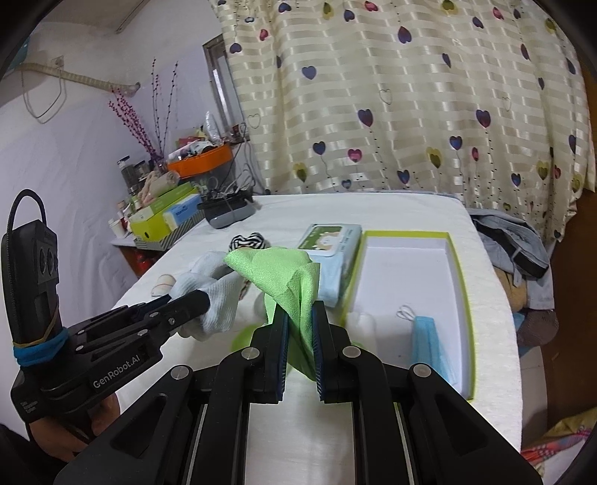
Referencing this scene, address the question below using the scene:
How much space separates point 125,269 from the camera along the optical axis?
1060mm

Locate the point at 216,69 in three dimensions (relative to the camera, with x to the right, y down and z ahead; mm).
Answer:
(-360, -813, 750)

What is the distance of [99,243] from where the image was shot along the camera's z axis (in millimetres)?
904

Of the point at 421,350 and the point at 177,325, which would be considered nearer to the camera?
the point at 177,325

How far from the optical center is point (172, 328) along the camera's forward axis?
128 millimetres

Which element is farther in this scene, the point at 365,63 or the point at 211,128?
the point at 211,128

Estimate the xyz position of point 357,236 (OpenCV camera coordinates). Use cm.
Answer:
(9.7, -2.1, 35.8)

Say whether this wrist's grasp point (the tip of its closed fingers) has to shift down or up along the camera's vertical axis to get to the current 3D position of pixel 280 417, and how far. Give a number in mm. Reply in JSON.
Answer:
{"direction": "down", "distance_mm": 139}

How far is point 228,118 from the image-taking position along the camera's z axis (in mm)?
884

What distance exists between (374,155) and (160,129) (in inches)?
40.12

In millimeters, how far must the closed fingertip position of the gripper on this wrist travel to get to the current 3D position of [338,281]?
163

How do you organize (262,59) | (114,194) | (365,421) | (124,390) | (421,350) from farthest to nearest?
(114,194) → (262,59) → (124,390) → (421,350) → (365,421)

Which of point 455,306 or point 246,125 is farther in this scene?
point 246,125

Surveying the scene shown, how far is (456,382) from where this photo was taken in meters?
0.167

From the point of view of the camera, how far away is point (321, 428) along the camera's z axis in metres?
0.176

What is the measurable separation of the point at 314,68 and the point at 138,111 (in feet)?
3.250

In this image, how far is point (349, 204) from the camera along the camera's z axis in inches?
22.11

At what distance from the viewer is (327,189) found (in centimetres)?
79.2

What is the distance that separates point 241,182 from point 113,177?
766 mm

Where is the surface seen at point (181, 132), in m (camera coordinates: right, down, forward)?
(-0.514, -0.525, 0.833)

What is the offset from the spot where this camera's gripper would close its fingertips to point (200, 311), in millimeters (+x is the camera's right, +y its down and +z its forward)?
(-71, 8, 23)

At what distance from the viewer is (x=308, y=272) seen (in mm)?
128

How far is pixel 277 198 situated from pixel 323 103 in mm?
357

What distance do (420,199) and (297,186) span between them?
439 mm

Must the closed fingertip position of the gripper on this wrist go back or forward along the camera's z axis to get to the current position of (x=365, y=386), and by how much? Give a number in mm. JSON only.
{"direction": "back", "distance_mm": 68}

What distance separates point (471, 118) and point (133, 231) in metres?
1.243

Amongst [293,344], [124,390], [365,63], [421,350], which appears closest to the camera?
[293,344]
